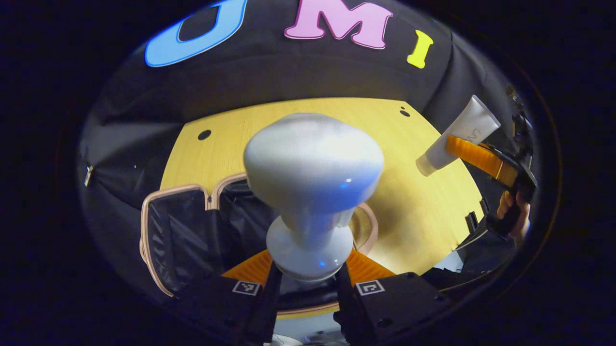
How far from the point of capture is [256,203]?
278 millimetres

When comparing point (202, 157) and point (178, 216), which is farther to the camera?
point (202, 157)

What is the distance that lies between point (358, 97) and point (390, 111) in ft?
0.499

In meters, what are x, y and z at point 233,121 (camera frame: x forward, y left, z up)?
(0.466, 0.258, 0.206)

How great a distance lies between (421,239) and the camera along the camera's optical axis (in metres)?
0.253

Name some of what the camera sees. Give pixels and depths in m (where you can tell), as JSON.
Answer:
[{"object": "white tube", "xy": [474, 120]}, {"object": "white pump bottle", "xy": [311, 182], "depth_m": 0.042}, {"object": "open suitcase", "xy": [187, 231], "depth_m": 0.214}]

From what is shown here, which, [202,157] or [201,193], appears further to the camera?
[202,157]

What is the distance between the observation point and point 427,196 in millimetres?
318

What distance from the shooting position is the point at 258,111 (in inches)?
19.43

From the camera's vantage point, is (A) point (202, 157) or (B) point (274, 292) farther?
(A) point (202, 157)

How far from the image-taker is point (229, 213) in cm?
25.6

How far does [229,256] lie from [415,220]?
393 millimetres

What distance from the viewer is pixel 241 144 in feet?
1.315

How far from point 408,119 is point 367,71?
10.83 inches

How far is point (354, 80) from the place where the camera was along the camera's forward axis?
18.83 inches

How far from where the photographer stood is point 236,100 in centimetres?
45.4

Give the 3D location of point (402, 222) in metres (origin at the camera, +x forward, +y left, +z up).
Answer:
(0.281, -0.209, -0.124)

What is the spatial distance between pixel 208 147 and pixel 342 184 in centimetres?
48.0
